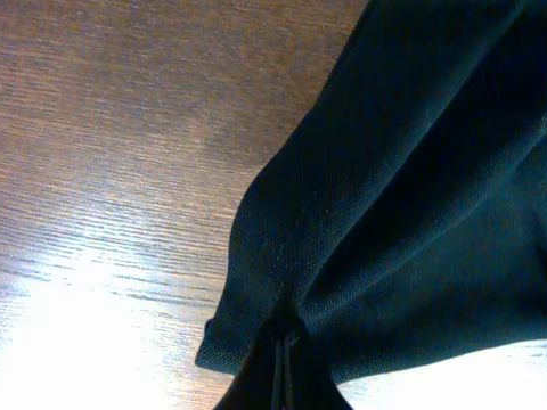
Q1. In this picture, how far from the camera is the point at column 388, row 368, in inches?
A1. 7.9 inches

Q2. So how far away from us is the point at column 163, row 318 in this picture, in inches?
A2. 8.1 inches

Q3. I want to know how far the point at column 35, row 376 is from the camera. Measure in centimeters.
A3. 23.1 centimeters

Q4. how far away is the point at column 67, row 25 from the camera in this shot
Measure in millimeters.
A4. 152 millimeters

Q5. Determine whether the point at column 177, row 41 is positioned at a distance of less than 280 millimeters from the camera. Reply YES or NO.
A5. YES

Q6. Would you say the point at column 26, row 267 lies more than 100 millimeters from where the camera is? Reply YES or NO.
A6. YES

